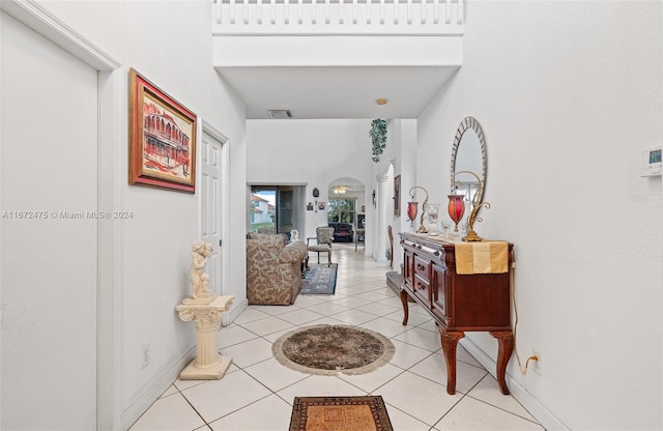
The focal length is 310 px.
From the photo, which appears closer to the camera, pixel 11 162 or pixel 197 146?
pixel 11 162

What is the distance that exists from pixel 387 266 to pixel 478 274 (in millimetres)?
5636

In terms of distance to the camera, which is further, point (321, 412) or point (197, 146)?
point (197, 146)

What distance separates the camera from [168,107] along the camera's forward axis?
2.17m

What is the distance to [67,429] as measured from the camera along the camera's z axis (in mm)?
1482

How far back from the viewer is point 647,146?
120 centimetres

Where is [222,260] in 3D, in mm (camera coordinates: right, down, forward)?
(-1221, 503, 3453)

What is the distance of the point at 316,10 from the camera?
118 inches

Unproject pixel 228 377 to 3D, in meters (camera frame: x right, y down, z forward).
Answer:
(-0.77, 1.21, 2.31)

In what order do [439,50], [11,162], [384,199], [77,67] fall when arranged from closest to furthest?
[11,162]
[77,67]
[439,50]
[384,199]

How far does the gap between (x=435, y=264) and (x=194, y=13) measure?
285 cm

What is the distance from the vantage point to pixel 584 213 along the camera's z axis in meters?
1.49

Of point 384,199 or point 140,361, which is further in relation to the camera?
point 384,199

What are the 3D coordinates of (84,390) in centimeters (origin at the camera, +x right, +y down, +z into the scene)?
(-127, 90, 159)

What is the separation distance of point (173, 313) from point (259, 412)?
3.12 ft

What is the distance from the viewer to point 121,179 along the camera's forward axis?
67.3 inches

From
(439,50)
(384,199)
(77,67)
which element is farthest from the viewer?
(384,199)

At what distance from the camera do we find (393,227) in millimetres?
7215

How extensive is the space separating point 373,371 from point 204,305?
4.55 feet

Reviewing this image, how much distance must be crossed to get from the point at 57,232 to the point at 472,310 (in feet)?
7.79

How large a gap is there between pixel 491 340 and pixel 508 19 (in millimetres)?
2380

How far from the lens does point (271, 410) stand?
192 centimetres

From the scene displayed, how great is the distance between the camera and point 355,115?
4617mm
